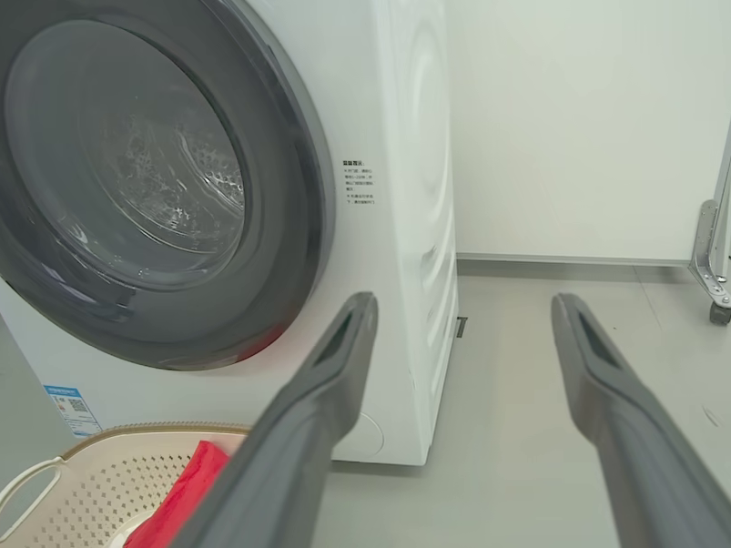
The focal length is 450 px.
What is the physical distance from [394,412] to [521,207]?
66.9cm

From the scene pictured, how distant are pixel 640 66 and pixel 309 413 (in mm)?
1045

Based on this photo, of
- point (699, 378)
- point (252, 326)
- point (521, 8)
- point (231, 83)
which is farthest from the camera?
point (521, 8)

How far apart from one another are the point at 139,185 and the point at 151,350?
198mm

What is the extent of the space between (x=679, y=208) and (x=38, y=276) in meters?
1.164

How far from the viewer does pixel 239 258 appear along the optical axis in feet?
1.706

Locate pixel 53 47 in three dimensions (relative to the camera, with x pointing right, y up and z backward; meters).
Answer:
(-0.307, 0.224, -0.502)

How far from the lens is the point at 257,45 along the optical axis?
0.408m

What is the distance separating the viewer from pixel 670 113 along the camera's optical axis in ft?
2.800

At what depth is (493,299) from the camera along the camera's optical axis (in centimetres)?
107.5

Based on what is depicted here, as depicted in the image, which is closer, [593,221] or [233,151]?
[233,151]

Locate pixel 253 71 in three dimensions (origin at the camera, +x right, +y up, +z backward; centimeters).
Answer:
(-9.4, 17.3, -41.4)

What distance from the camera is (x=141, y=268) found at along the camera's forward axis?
609 millimetres

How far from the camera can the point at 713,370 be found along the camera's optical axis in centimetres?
71.5

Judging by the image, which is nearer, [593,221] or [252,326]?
[252,326]

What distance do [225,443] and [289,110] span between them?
410 millimetres

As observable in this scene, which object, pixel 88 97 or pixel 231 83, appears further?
pixel 88 97

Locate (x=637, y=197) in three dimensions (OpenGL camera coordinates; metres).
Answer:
(0.621, 0.179, -0.947)

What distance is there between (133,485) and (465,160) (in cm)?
87.8

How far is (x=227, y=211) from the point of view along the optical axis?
1.810 ft

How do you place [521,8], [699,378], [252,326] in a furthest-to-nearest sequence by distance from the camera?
[521,8] → [699,378] → [252,326]

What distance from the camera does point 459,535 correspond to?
1.797 feet

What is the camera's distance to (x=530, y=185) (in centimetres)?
101.9
